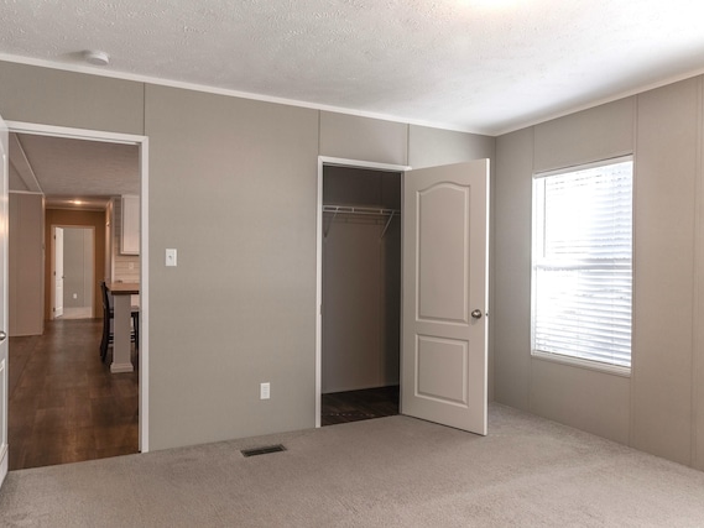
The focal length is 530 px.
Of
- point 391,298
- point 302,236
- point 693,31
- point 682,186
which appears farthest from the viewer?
point 391,298

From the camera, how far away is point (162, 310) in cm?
355

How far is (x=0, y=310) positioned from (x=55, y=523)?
1120mm

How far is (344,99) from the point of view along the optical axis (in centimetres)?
396

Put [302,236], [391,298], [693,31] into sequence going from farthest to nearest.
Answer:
[391,298] > [302,236] > [693,31]

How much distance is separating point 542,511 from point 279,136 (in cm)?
297

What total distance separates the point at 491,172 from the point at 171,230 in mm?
2982

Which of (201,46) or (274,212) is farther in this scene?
(274,212)

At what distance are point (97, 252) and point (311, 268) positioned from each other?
10.0 m

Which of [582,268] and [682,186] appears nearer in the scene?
[682,186]

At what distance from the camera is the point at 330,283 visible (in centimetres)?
517

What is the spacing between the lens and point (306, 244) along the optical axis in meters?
4.05

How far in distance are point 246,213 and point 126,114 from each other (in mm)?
1013

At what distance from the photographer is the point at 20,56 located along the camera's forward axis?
3.13 m

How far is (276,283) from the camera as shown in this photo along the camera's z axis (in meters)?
3.94

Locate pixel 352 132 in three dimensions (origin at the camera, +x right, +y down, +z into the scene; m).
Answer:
(0.00, -1.06, 4.25)

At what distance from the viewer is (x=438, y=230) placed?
418cm

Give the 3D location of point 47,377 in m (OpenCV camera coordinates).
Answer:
(-3.38, 1.26, 5.83)

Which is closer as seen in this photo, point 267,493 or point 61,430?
point 267,493

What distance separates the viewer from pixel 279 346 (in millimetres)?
3948

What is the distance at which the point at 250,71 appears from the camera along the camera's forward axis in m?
3.39

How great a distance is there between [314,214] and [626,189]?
229 centimetres

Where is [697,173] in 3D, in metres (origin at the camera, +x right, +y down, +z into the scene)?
(2.18, -0.57, 3.32)
